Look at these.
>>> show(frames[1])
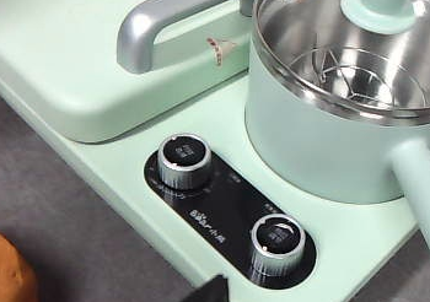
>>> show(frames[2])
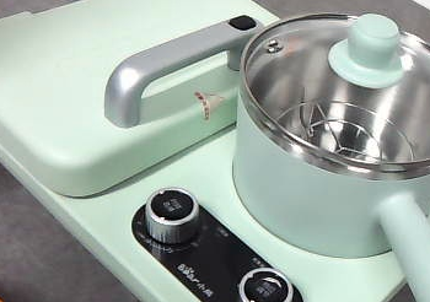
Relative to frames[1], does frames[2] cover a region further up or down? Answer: up
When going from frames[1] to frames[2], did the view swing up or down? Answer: up
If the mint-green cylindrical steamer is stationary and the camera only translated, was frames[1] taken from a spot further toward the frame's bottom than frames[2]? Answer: yes
